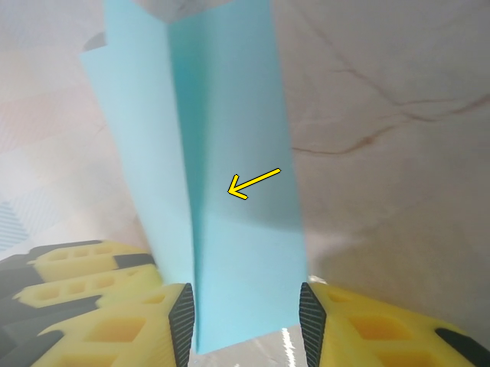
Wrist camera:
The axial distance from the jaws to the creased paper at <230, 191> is 2 centimetres.
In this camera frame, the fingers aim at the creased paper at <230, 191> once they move up.
